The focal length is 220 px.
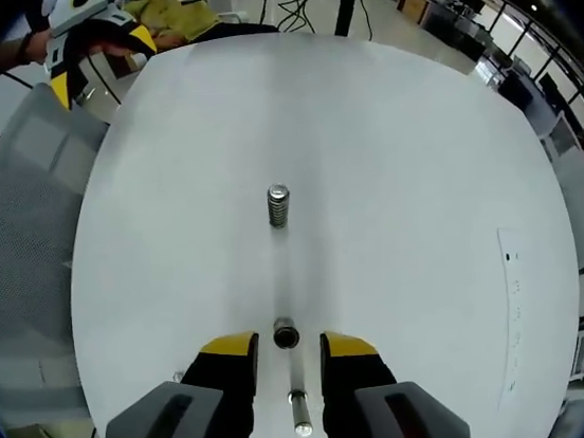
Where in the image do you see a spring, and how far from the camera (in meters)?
(277, 204), 0.157 meters

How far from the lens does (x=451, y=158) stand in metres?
0.253

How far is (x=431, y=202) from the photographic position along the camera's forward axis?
0.223 metres

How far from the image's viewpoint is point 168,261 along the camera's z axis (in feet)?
0.601

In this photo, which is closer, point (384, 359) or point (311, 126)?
point (384, 359)

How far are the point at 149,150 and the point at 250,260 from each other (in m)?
0.188

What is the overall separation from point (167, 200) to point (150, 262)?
0.066 metres

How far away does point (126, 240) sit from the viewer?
0.187 metres

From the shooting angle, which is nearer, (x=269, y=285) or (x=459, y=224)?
(x=269, y=285)

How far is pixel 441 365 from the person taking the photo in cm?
15.9

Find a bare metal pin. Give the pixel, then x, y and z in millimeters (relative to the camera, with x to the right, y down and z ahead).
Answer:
(299,403), at (7, 142, 131)

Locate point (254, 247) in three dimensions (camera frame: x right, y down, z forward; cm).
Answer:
(-3.3, 2.4, 19.3)

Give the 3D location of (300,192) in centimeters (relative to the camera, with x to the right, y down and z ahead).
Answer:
(0.9, -2.6, 21.5)

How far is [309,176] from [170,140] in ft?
0.566

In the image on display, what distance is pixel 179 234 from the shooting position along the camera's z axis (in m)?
0.193

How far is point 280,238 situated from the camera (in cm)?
19.8

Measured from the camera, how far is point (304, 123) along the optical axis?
24.8 cm

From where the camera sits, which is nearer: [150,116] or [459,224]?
[459,224]

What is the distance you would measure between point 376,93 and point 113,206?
1.257 ft
